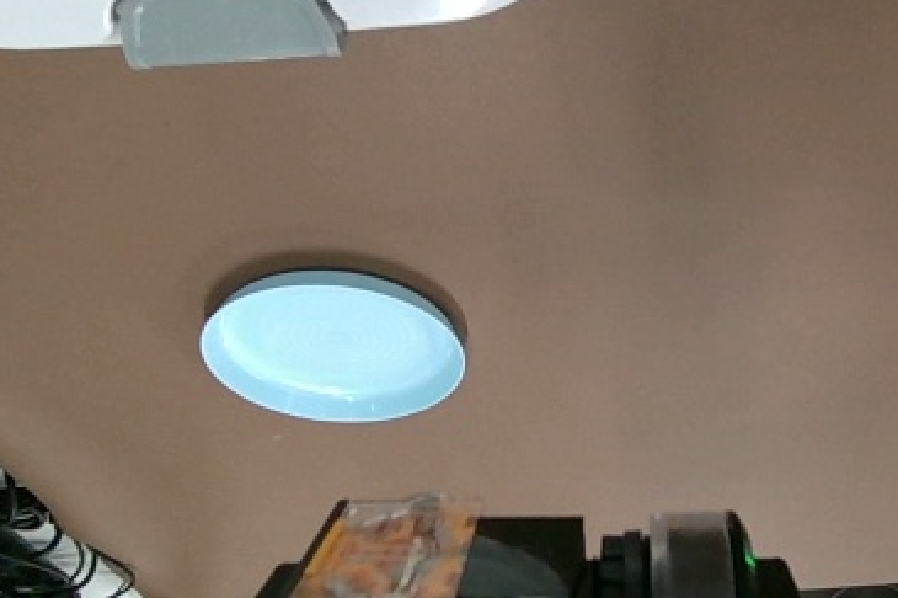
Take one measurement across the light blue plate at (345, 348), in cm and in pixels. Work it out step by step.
Physical size ≈ 18.8 cm
Edges: (202, 346), (461, 346)
Size in pixels = 461 - 202 = 259 px
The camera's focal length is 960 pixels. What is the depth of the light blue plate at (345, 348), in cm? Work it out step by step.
Distance = focal length · physical size / size in pixels = 960 · 18.8 / 259 = 69.7 cm
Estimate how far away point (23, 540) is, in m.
0.965
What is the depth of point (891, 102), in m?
0.543
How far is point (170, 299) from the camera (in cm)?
66.4
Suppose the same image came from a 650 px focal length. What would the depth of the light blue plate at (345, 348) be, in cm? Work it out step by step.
Distance = focal length · physical size / size in pixels = 650 · 18.8 / 259 = 47.2 cm
